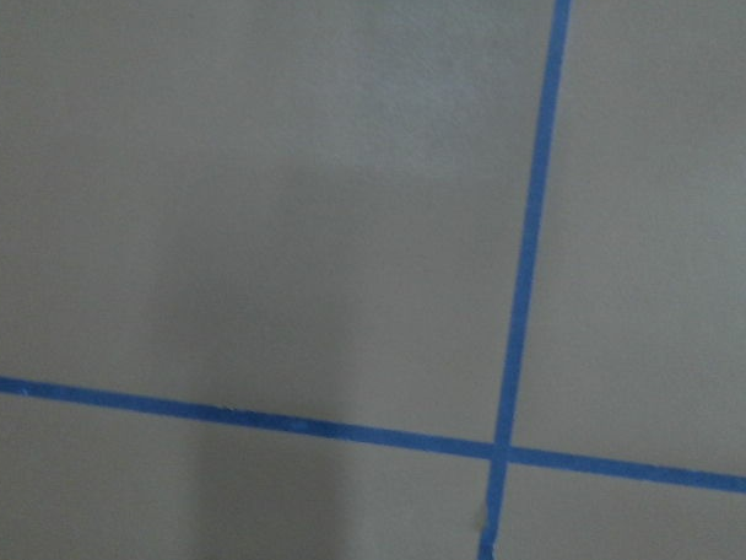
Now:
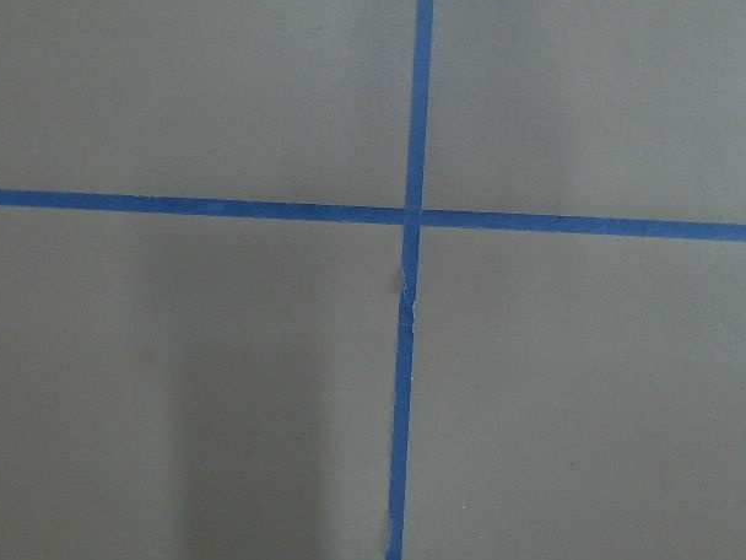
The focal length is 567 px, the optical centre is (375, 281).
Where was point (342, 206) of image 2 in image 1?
[429, 435]
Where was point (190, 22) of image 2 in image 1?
[291, 235]
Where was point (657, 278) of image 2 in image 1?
[745, 535]
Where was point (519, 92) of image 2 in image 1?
[617, 334]
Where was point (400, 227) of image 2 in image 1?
[485, 462]
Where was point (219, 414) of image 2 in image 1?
out of view
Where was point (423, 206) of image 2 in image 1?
[514, 442]
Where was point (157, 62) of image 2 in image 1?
[254, 271]
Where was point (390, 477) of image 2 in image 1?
out of view
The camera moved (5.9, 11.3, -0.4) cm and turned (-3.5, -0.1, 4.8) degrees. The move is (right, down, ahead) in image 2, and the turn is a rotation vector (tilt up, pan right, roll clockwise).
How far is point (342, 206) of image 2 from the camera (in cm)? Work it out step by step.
In image 1: (429, 435)
Lens distortion: small
Without the rotation = (429, 435) rotated by (3.5, 0.1, -4.8) degrees = (440, 393)
Shift in y = 393 - 206 = 187 px
Pixels from centre = 393 - 281 = 112 px
Depth = (focal length · move down - pixels from centre · move ahead) / shift = (567 · 11.3 - 112 · (-0.4)) / 187 = (6407.1 - (-44.8)) / 187 = 6451.9 / 187 = 34.5 cm
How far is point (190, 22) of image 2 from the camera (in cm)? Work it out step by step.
In image 1: (291, 235)
Lens distortion: small
Without the rotation = (291, 235) rotated by (3.5, 0.1, -4.8) degrees = (286, 207)
Shift in y = 207 - 22 = 185 px
Pixels from centre = 207 - 281 = -74 px
Depth = (focal length · move down - pixels from centre · move ahead) / shift = (567 · 11.3 - (-74) · (-0.4)) / 185 = (6407.1 - 29.6) / 185 = 6377.5 / 185 = 34.5 cm
